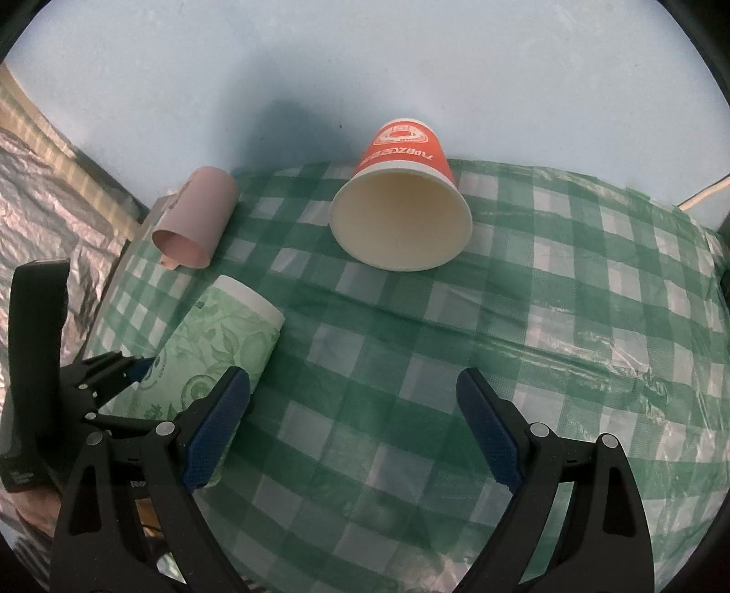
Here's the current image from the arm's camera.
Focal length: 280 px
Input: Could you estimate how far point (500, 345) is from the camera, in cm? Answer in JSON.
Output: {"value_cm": 16.0}
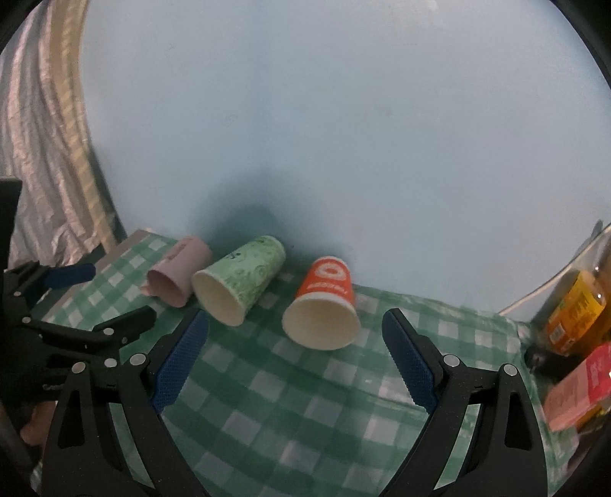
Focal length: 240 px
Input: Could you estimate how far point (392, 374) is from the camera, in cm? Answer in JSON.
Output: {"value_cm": 24.2}
